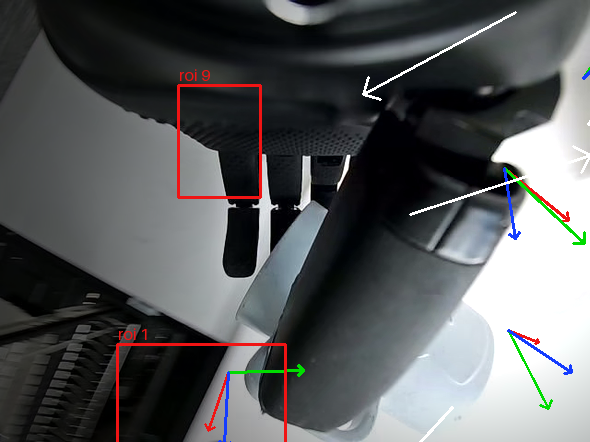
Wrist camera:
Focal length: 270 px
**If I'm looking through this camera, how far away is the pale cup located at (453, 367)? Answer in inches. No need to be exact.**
6 inches

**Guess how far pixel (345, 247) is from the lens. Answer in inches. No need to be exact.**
2 inches

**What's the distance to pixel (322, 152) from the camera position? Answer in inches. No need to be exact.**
4 inches

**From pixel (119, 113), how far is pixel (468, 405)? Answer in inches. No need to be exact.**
29 inches

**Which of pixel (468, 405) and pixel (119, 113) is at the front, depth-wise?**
pixel (468, 405)

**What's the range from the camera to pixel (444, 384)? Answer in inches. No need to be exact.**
5 inches

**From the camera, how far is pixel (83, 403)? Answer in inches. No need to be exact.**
22 inches

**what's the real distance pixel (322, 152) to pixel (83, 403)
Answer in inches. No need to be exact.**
30 inches

